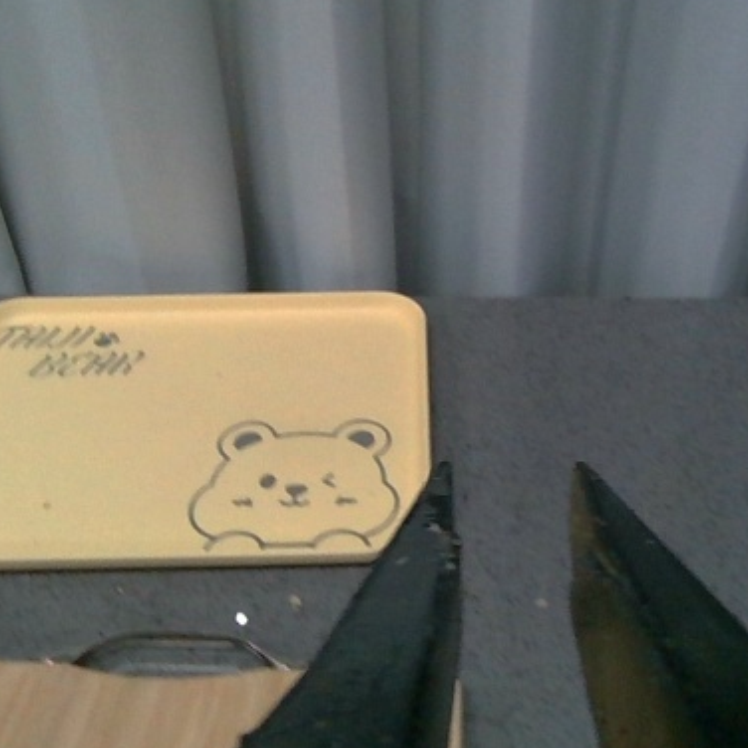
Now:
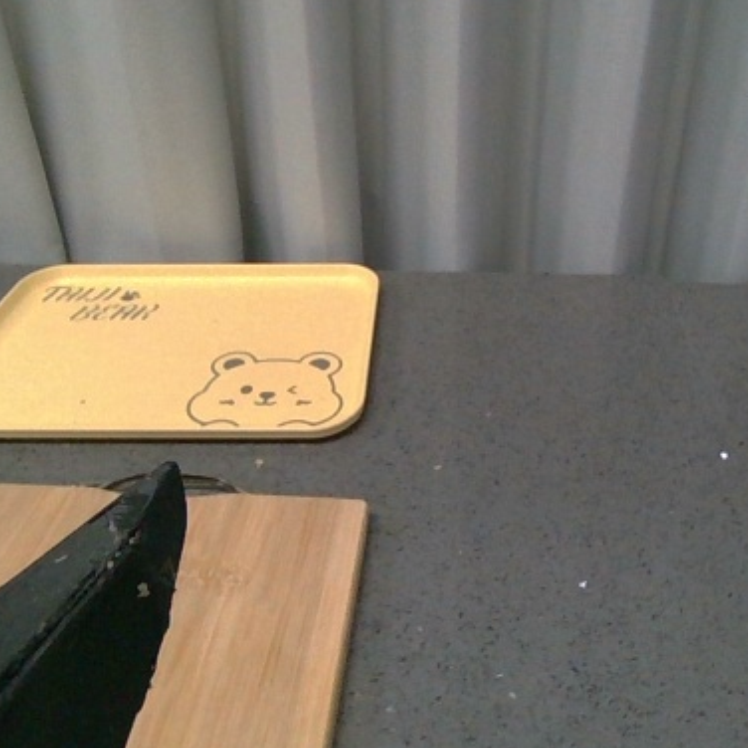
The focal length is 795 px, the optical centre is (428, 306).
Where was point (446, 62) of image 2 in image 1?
[511, 36]
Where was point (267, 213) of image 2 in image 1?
[277, 228]
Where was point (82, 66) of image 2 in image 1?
[33, 46]
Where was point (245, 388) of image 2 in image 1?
[266, 480]
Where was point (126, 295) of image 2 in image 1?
[101, 338]
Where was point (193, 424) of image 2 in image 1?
[199, 540]
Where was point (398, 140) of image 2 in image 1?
[443, 135]
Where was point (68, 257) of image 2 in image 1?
[27, 285]
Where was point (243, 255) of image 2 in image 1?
[248, 278]
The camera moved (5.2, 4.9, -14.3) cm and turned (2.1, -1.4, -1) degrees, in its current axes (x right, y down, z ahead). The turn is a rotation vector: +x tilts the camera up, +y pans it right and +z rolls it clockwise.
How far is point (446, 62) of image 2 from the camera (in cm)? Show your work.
Same point in image 1: (511, 36)
Lens distortion: small
With the camera's turn undone = (511, 36) rotated by (-2.1, 1.4, 1) degrees = (534, 69)
Parallax in x = 534 − 446 = 88 px
Pixels from centre = 534 − 428 = 106 px
Depth = (focal length × move right − pixels from centre × move ahead) / parallax = (795 × 5.2 − 106 × (-14.3)) / 88 = (4134 − (-1515.8)) / 88 = 5649.8 / 88 = 64.2 cm
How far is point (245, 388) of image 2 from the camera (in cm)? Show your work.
Same point in image 1: (266, 480)
Lens distortion: small
With the camera's turn undone = (266, 480) rotated by (-2.1, 1.4, 1) degrees = (282, 507)
Parallax in y = 507 − 388 = 119 px
Pixels from centre = 507 − 306 = 201 px
Depth = (focal length × move down − pixels from centre × move ahead) / parallax = (795 × 4.9 − 201 × (-14.3)) / 119 = (3895.5 − (-2874.3)) / 119 = 6769.8 / 119 = 56.9 cm
